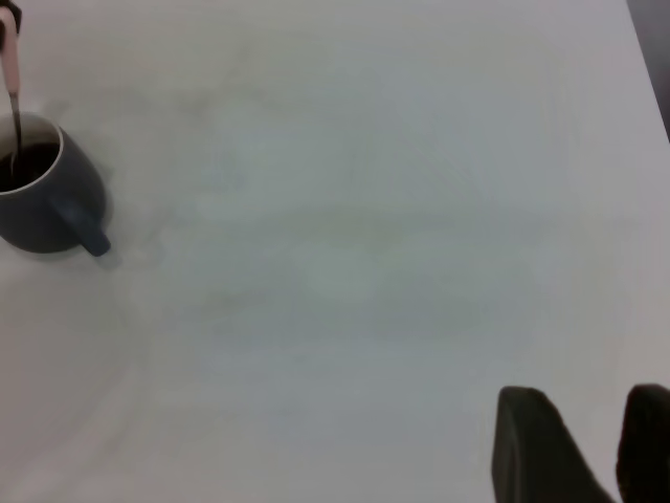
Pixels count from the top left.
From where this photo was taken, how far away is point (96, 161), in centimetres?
58.5 centimetres or so.
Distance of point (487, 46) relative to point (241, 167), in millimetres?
It comes to 283 millimetres.
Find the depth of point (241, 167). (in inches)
I'd say 22.9 inches.
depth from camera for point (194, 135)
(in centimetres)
Maybe 59.9 centimetres.
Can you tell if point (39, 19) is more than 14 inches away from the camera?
yep
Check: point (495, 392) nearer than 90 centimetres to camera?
yep
